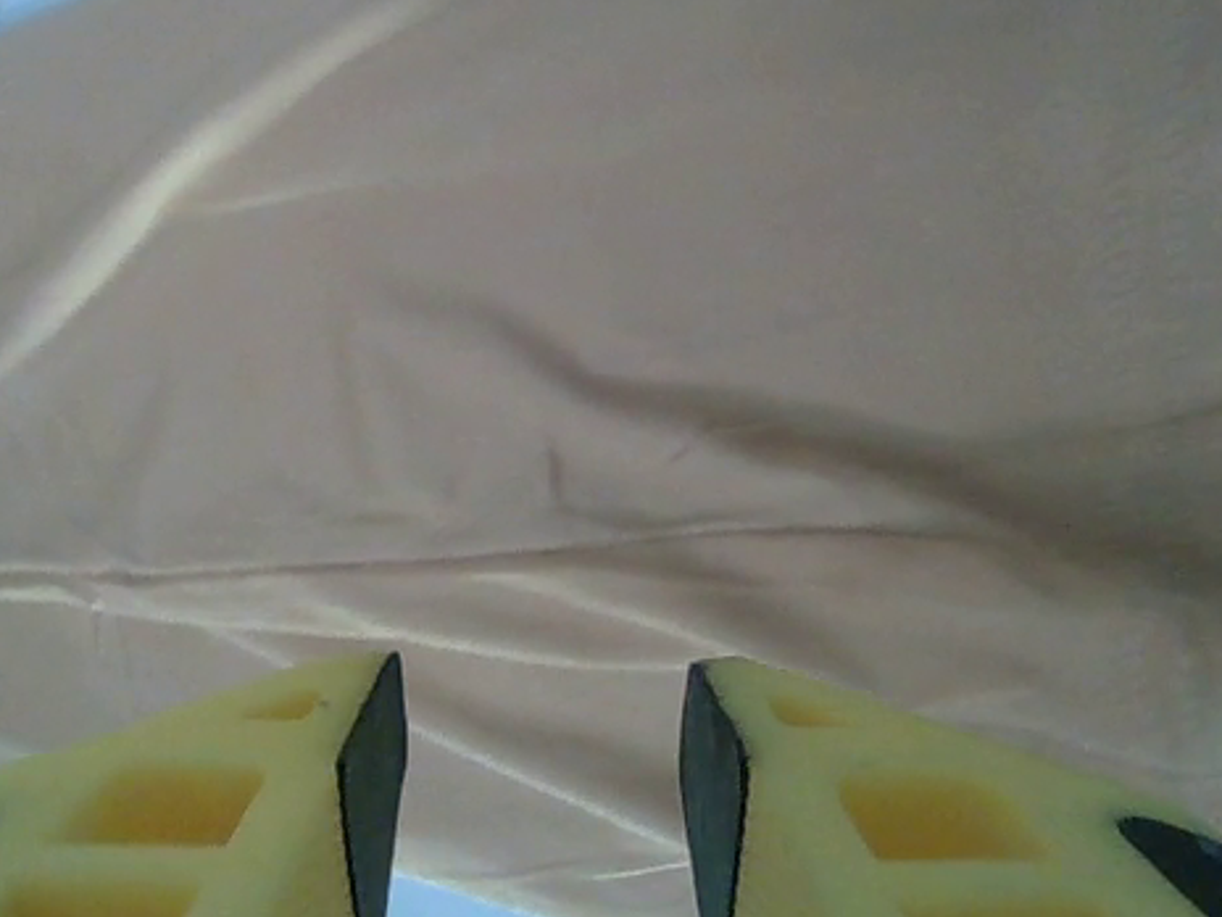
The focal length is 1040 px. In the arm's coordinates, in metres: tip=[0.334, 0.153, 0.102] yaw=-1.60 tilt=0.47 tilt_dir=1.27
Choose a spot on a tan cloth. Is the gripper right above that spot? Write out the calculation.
Tan cloth: at (696, 220)
Spot straight below the gripper: (779, 379)
Offset right in the image ≈ -0.016 m
Offset up in the image ≈ 0.025 m
Image right, in the arm's axes = (cos(yaw), sin(yaw)) = (cos(-1.60), sin(-1.60)) = (-0.029, -1.000)
Image up, in the arm's axes = (-sin(yaw), cos(yaw)) = (1.000, -0.029)
Move = offset right × image right + offset up × image up = -0.016 × (-0.029, -1.000) + 0.025 × (1.000, -0.029) = (0.025, 0.015) m
Target = tip + move = (0.334, 0.153) + (0.025, 0.015) = (0.359, 0.168) m
Length of the move = √(0.025² + 0.015²) = 0.029 m
Lined up (within 0.02 m)? 0.029 ≥ 0.02, so no
